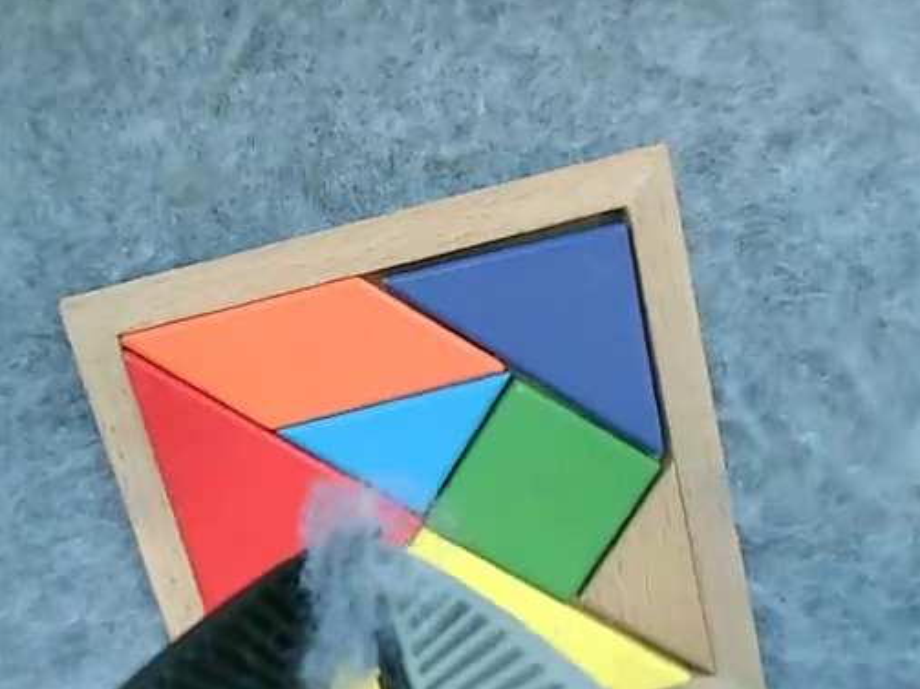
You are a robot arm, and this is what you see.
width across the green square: 3.5 cm
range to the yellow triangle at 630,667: 17.2 cm
